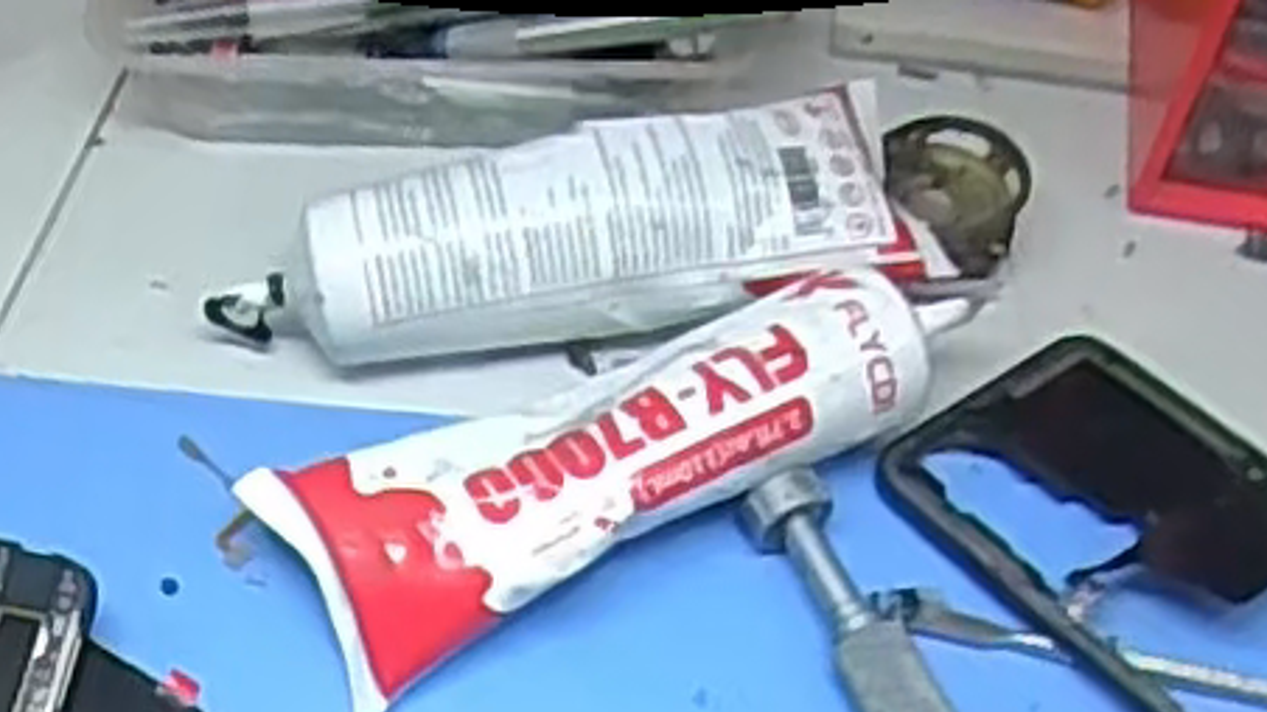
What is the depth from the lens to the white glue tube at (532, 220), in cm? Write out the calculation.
Opposite edges: (202, 306), (881, 177)
Actual size parallel to the image plane ~ 15.9 cm
Size in pixels = sqrt((881 - 202)**2 + (306 - 177)**2) = 691 px
Focal length ~ 1750 px
Distance = focal length * actual size / size in pixels = 1750 * 15.9 / 691 = 40.3 cm
